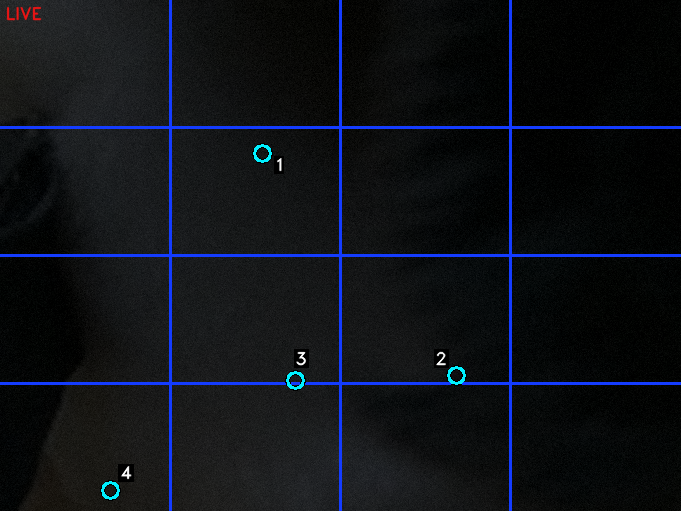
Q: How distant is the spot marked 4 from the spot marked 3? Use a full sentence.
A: In the real scene, the spot marked 3 and the spot marked 4 are separated by 2.8 centimeters, point to point.
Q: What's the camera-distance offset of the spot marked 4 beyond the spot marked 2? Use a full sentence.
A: Behind the spot marked 2, at a greater camera distance, sits the spot marked 4, by 2.7 centimeters.
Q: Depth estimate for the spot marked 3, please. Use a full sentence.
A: From the viewpoint of this photo, the spot marked 3 is 8.7 centimeters away.
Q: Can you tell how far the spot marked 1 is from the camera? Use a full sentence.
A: The distance between the lens and the spot marked 1 is 8.6 centimeters.
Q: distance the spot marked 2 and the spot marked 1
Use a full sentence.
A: The spot marked 2 and the spot marked 1 are 2.5 centimeters apart.
